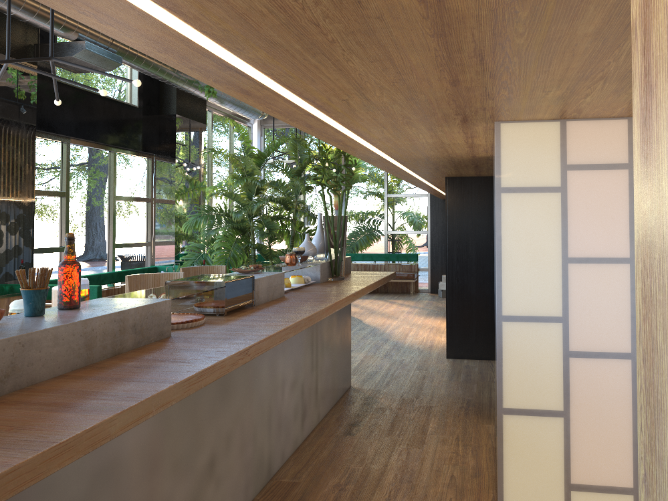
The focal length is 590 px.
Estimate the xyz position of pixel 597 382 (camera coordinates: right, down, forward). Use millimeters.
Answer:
(1297, 650, 2878)

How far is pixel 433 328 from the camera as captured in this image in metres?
8.50

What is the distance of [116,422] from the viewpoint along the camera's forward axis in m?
1.52

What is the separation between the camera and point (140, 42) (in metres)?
1.72

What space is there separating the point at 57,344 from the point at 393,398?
370cm

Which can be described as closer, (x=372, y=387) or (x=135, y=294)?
(x=135, y=294)

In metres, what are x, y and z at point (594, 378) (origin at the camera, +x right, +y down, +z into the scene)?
(1.28, 0.63, 2.88)

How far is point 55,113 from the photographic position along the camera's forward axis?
24.7 feet

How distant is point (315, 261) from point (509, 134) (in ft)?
7.42

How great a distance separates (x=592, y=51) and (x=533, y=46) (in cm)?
20

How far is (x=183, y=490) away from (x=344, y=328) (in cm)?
282

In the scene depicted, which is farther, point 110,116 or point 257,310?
point 110,116

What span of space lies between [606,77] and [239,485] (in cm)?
262

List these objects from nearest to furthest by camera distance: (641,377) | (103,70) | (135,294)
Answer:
(641,377), (135,294), (103,70)

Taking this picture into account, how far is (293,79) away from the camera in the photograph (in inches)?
83.9

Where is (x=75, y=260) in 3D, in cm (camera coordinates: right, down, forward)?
(-93, 3, 226)

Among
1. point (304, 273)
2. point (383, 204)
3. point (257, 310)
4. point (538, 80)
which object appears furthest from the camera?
point (383, 204)

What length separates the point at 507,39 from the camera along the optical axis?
1.61m

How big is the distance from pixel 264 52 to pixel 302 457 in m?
2.91

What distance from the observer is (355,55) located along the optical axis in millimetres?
1797

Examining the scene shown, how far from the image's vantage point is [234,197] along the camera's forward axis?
32.5ft

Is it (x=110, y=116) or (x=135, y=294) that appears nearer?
(x=135, y=294)

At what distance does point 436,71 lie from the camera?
1.97 metres
